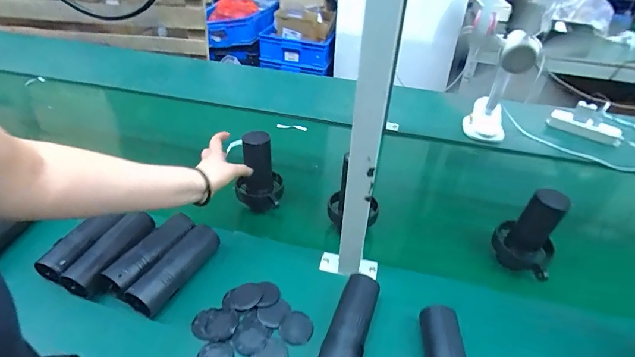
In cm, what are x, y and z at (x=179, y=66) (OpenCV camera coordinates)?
(-52.1, -42.4, 138.0)

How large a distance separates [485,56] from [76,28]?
176.5cm

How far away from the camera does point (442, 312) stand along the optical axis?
536mm

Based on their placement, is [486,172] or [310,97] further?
[310,97]

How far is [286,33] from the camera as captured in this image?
191.7 cm

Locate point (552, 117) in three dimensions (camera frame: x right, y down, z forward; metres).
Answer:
(0.713, -0.185, 1.104)

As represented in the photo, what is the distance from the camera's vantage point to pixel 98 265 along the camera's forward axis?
0.583 metres

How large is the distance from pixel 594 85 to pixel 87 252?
1.885 metres

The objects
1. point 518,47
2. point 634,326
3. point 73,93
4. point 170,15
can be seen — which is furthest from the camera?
point 170,15

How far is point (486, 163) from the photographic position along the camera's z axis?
1028mm

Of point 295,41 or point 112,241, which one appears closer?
point 112,241

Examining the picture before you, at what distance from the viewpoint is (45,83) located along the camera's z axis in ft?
3.904

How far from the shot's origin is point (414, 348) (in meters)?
0.520

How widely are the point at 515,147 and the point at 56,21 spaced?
186.2cm

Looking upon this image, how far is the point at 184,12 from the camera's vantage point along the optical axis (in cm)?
153.3

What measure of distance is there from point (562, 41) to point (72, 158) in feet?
5.464

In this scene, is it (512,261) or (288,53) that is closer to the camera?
(512,261)

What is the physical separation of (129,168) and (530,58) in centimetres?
91.3

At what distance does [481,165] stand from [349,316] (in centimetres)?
71.0

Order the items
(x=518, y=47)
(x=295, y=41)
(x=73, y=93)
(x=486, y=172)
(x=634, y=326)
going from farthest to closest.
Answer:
1. (x=295, y=41)
2. (x=73, y=93)
3. (x=486, y=172)
4. (x=518, y=47)
5. (x=634, y=326)

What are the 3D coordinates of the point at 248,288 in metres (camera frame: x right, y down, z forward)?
(-0.113, 0.182, 0.600)

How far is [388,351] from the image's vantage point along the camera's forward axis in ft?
1.707

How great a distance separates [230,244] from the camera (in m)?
0.679
